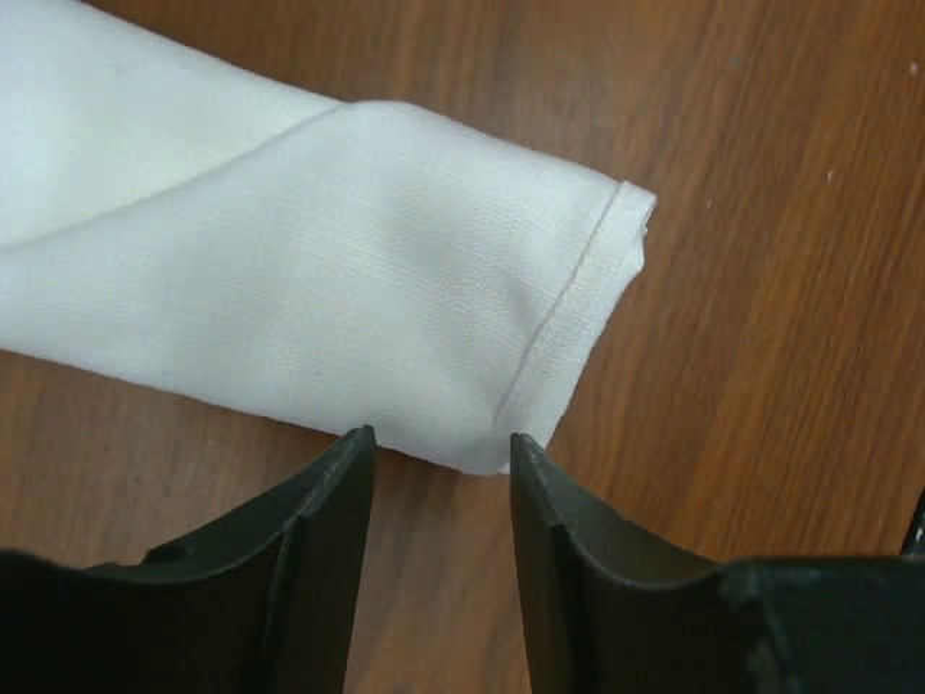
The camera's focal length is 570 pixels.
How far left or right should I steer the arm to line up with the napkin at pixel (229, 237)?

Left: 5.0 centimetres.

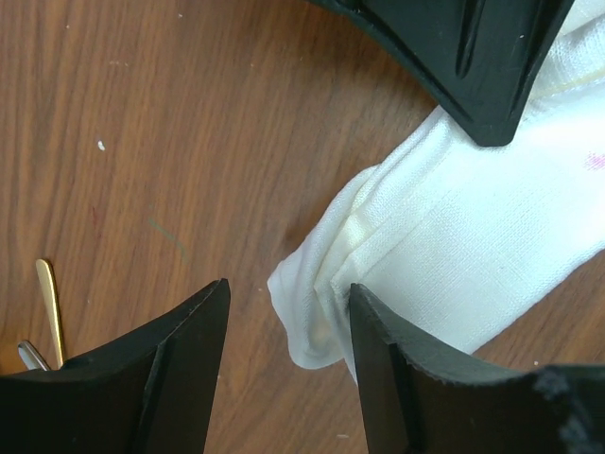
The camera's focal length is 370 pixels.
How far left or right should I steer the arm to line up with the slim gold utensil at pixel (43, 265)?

Left: 17.1 centimetres.

